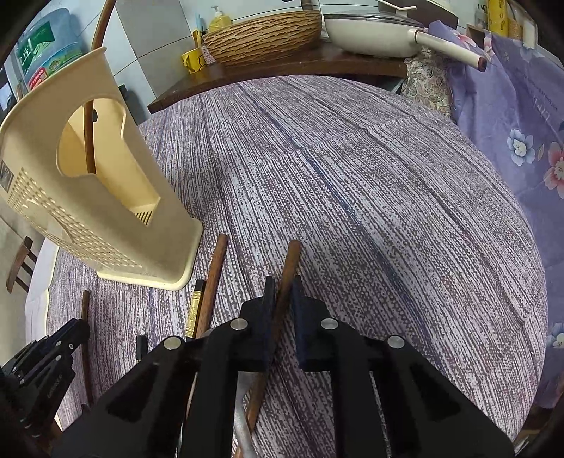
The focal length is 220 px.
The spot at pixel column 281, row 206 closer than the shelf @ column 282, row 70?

yes

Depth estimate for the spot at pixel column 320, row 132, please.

21.6 centimetres

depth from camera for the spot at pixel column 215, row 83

47.8 centimetres

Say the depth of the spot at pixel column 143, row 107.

60.9 centimetres

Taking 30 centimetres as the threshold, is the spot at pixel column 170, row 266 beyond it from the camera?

no

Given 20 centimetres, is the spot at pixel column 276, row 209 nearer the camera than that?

yes

